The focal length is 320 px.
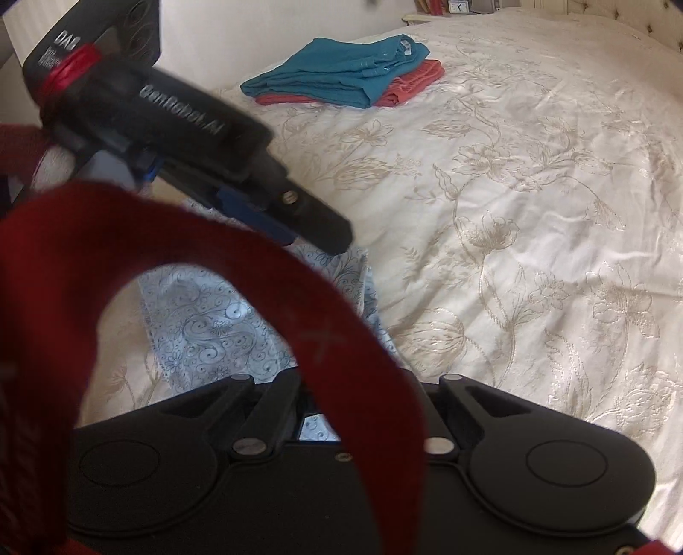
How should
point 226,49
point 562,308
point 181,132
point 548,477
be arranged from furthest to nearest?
point 226,49, point 562,308, point 181,132, point 548,477

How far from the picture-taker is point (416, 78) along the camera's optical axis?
45.5 cm

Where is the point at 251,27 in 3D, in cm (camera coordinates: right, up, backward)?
(-41.6, 112.6, -103.1)

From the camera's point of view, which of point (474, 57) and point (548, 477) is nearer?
point (548, 477)

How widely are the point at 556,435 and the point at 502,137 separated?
1.182ft

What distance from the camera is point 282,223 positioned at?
0.12 meters

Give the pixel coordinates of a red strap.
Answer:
(255,273)

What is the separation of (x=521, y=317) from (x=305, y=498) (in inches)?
8.07

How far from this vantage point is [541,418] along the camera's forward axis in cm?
6.1

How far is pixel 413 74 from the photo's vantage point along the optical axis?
459 millimetres

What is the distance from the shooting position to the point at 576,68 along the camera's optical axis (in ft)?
1.47

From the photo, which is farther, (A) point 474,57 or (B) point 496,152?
(A) point 474,57

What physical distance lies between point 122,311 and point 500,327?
1.186ft

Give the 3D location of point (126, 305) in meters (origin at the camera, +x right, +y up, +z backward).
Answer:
(-0.239, -0.027, -0.288)

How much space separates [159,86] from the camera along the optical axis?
2.87 inches

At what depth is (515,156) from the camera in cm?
29.3

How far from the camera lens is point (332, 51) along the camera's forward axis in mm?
525

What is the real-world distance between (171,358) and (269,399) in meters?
0.21
